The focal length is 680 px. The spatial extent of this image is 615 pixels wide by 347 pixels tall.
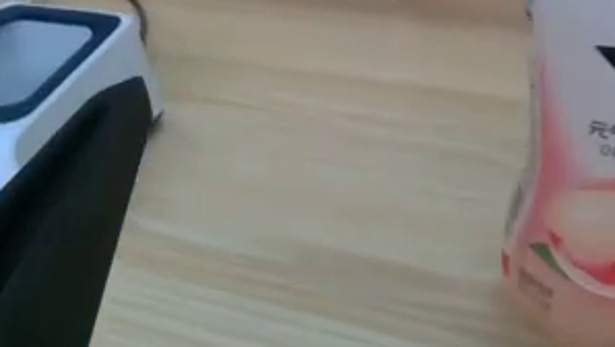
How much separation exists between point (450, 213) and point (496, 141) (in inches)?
2.43

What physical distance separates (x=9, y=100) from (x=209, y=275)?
5.33 inches

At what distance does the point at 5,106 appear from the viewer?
13.40 inches

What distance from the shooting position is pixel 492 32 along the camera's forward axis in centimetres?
46.0

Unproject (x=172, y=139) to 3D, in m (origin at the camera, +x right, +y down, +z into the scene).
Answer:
(-0.082, -0.021, 0.414)

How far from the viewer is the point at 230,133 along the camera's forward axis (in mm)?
411

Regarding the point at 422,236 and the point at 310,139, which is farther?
the point at 310,139

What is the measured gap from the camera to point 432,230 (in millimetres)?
329

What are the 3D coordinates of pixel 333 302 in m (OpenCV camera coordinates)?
(0.011, 0.057, 0.304)

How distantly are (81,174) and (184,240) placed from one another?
0.248 m

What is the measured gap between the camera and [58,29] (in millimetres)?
387

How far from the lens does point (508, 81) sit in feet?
1.358

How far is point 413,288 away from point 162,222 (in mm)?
136

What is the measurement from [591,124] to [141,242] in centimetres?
23.2

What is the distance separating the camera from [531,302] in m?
0.255

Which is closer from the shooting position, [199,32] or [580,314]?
[580,314]

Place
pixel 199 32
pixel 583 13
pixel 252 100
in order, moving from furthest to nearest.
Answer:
pixel 199 32 → pixel 252 100 → pixel 583 13

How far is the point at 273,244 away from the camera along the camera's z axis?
0.335 metres

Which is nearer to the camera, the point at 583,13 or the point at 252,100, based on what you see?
the point at 583,13

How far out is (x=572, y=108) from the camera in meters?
0.194

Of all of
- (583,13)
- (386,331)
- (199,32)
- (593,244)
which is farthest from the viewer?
(199,32)

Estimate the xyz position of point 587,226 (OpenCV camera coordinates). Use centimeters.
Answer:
(9.3, 1.8, 22.1)

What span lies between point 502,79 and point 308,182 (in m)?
0.146
